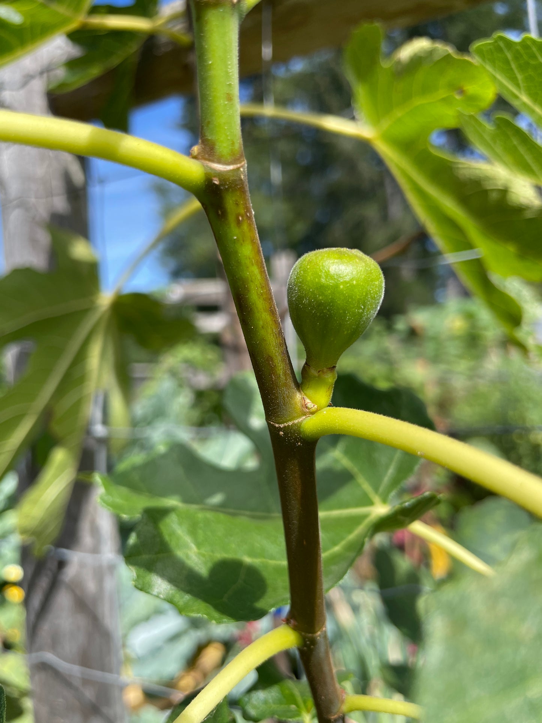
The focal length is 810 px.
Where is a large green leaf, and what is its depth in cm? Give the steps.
Location: (240, 510)
Opposite edges: (128, 554), (428, 424)
Span in pixels = sqrt((428 - 128)**2 + (554 - 424)**2) = 327 px
Real span ~ 7.9 cm
Depth = focal length * real span / span in pixels = 810 * 7.9 / 327 = 19.6 cm
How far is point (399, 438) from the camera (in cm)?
12.4
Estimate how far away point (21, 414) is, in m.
0.298
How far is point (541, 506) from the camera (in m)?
0.114
